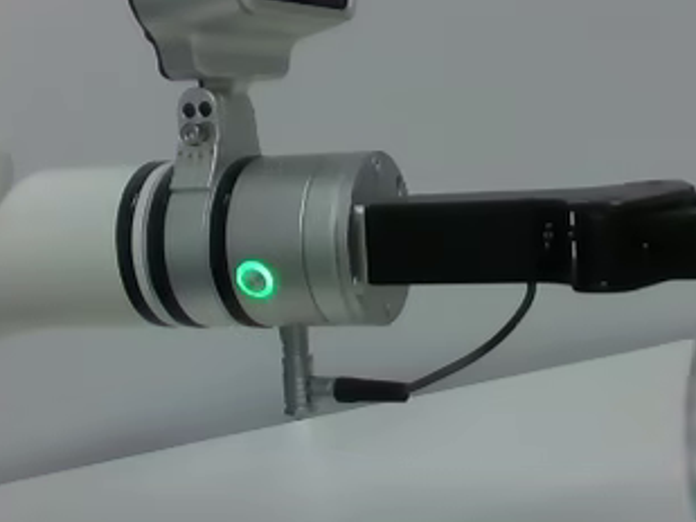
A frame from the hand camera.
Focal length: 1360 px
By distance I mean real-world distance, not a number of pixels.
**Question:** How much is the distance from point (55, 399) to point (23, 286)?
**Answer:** Approximately 31 centimeters.

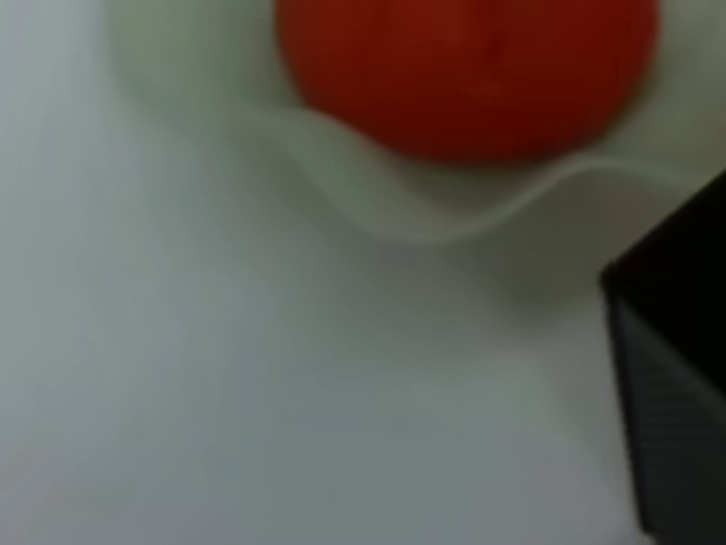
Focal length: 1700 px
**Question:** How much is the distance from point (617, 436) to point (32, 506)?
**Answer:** Approximately 13 centimeters.

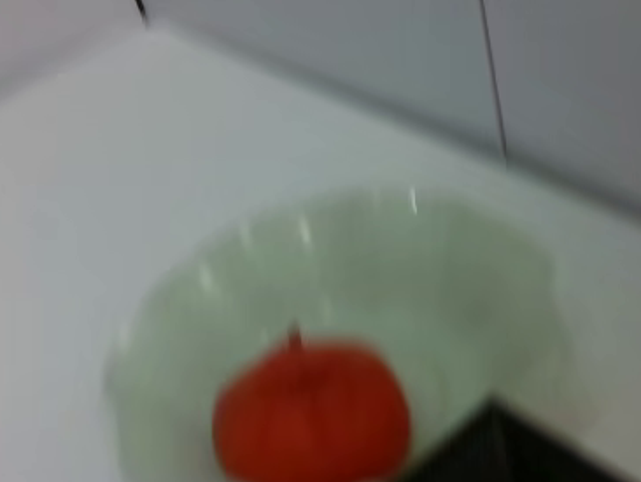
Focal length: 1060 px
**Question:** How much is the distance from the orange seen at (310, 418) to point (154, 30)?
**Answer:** Approximately 53 centimeters.

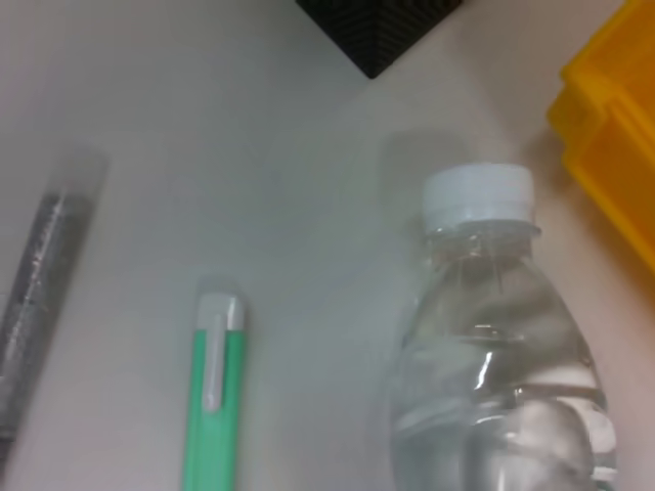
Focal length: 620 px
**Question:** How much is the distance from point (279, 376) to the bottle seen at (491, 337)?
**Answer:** Approximately 7 centimeters.

